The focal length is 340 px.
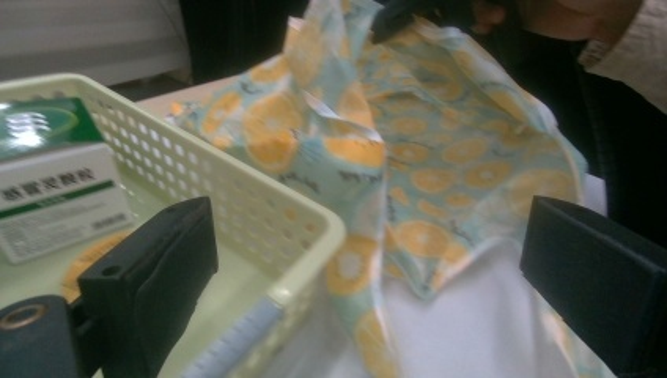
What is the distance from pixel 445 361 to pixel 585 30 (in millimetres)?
283

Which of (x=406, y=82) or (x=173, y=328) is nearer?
(x=173, y=328)

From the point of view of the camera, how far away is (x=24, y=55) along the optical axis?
119.3cm

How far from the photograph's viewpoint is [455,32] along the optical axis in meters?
0.271

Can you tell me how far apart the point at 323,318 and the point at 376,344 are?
0.048 metres

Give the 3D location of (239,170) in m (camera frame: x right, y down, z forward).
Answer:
(-0.061, -0.012, 0.222)

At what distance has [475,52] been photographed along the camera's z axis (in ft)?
0.875

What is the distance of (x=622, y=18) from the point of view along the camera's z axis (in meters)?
0.261

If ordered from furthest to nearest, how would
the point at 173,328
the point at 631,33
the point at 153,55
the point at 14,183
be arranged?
1. the point at 153,55
2. the point at 631,33
3. the point at 14,183
4. the point at 173,328

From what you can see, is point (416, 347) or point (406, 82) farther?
point (406, 82)

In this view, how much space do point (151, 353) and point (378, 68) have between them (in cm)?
29.0

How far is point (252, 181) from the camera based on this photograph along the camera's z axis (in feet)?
0.716

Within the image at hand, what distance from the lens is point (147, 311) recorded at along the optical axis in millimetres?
61

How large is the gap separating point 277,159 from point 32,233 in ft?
0.558

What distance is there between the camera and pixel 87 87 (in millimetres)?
291

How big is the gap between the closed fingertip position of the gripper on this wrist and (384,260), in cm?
17.6

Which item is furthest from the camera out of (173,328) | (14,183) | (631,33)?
(631,33)

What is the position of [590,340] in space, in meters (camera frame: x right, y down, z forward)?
(0.054, 0.032, 0.071)

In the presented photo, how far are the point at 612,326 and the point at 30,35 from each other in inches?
66.22

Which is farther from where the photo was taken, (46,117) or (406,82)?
(406,82)

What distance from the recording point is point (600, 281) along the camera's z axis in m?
0.068

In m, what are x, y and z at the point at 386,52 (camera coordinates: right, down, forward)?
(0.046, -0.121, 0.301)

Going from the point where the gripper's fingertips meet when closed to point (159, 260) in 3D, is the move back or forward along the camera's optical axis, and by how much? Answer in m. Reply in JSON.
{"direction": "back", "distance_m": 0.047}

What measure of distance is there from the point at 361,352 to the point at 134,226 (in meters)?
0.202

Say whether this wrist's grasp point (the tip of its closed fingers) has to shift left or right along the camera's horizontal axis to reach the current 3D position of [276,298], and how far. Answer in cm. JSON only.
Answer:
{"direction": "left", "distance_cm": 3.4}

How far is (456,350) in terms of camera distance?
23.2 centimetres

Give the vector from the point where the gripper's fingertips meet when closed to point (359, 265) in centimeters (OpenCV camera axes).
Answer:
(0.7, 4.2, 10.8)
